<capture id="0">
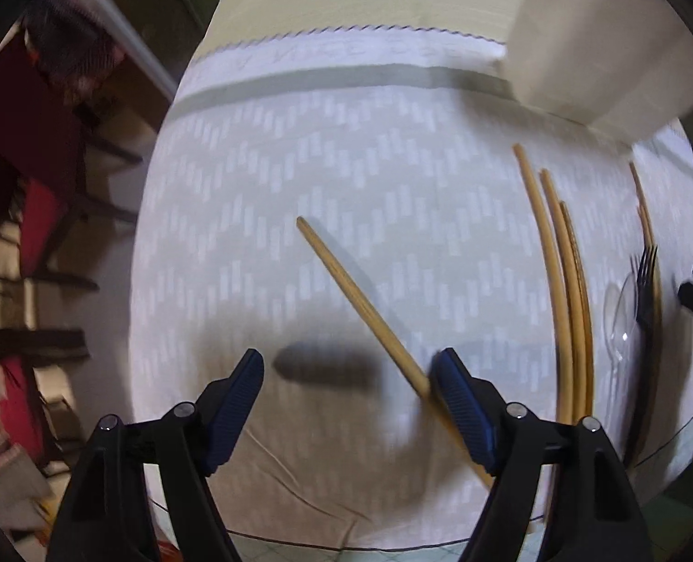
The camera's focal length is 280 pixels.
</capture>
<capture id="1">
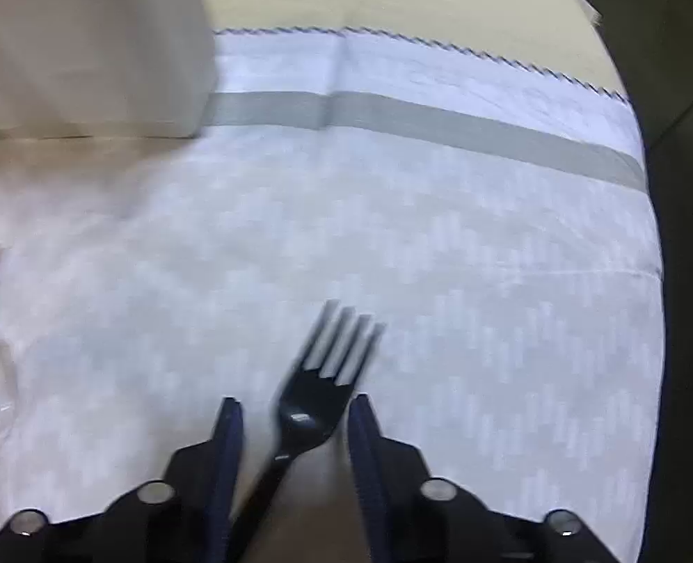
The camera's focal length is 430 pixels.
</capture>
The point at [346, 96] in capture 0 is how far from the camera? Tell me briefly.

It's 13.4 cm away.

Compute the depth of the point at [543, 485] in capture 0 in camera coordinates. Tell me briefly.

Roughly 10.0 cm.

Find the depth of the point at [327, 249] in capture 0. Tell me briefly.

12.3 cm from the camera.

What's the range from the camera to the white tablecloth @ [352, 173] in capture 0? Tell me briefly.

12.8 cm or so.

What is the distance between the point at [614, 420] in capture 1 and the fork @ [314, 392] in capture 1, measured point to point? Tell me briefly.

About 13.4 cm, straight-line.

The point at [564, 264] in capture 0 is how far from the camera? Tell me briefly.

It's 11.5 cm away.

